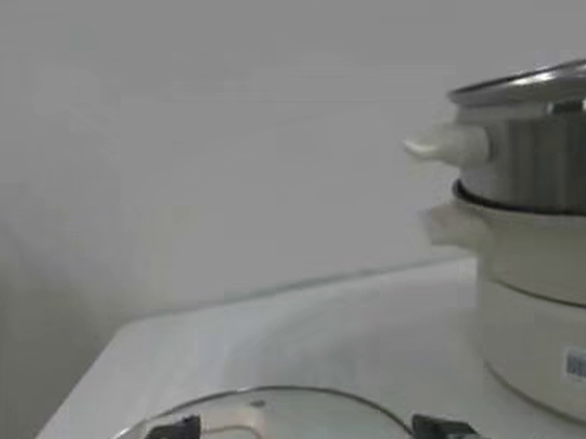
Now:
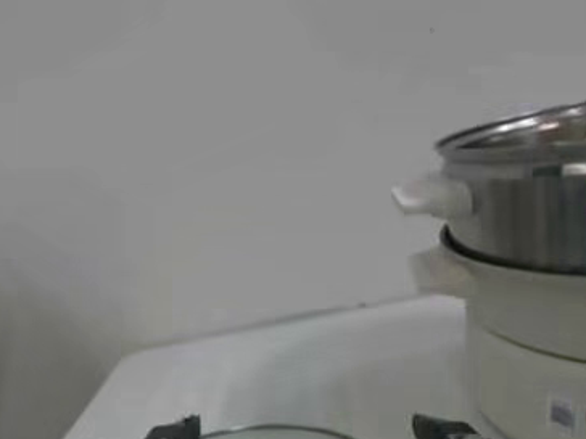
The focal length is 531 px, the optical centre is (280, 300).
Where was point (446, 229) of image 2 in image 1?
[459, 183]
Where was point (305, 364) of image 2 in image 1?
[308, 329]
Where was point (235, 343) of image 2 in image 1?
[237, 310]
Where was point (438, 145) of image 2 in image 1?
[452, 93]
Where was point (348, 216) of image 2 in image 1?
[353, 181]
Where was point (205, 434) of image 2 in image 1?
[207, 400]
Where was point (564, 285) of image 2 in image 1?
[584, 228]
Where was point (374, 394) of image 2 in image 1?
[380, 356]
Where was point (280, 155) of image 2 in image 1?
[285, 117]
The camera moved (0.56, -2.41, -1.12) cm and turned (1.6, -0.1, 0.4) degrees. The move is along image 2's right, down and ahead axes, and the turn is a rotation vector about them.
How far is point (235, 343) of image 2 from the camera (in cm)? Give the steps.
In image 1: (237, 310)
Lens distortion: small
Corrected for the turn = (237, 310) rotated by (-1.6, 0.1, -0.4) degrees = (238, 325)
Parallax in y = 325 - 343 = -18 px
Pixels from centre = 325 - 300 = 25 px
Depth = (focal length × move down - pixels from centre × move ahead) / parallax = (531 × (-2.41) - 25 × (-1.12)) / (-18) = (-1279.71 - (-28)) / (-18) = -1251.71 / (-18) = 69.5 cm
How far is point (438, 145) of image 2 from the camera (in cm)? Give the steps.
In image 1: (452, 93)
Lens distortion: small
Corrected for the turn = (452, 93) rotated by (-1.6, 0.1, -0.4) degrees = (450, 109)
Parallax in y = 109 - 145 = -36 px
Pixels from centre = 109 - 300 = -191 px
Depth = (focal length × move down - pixels from centre × move ahead) / parallax = (531 × (-2.41) - (-191) × (-1.12)) / (-36) = (-1279.71 - 213.92) / (-36) = -1493.63 / (-36) = 41.5 cm
